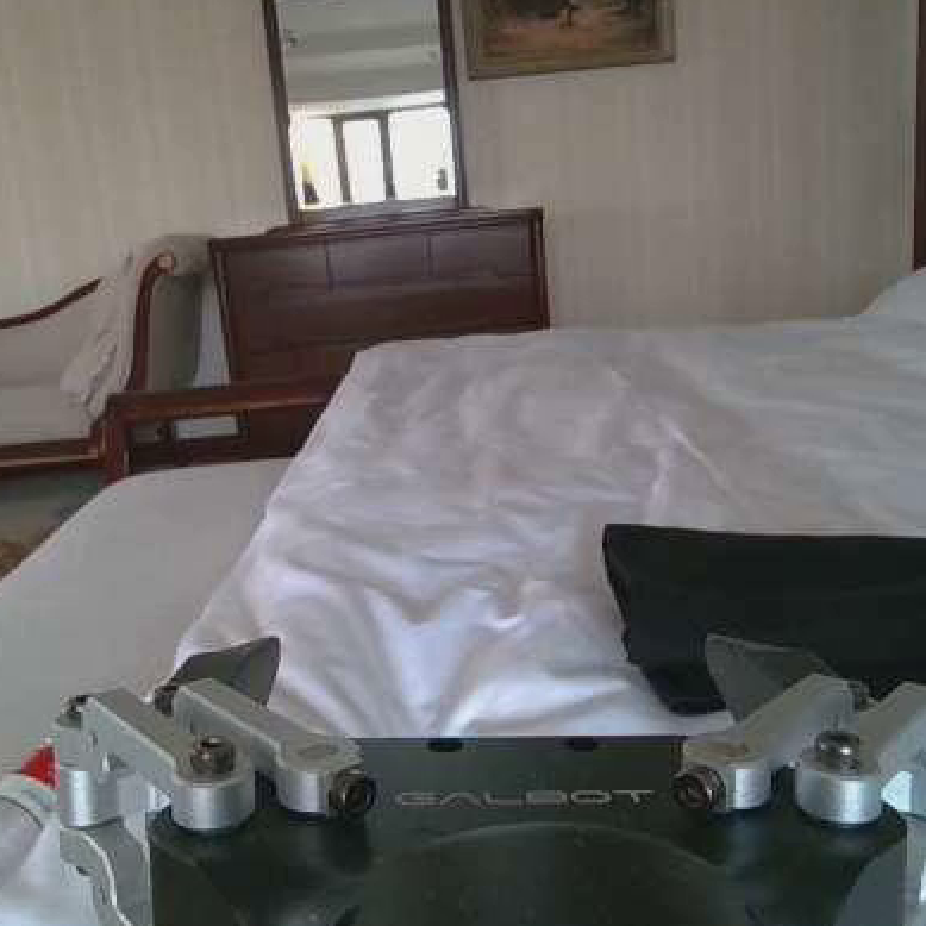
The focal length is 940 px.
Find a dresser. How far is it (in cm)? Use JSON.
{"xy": [310, 296], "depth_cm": 330.4}
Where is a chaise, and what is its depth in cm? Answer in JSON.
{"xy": [115, 346], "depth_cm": 309.8}
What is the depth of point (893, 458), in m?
0.834
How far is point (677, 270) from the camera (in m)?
3.806
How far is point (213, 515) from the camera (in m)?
1.462
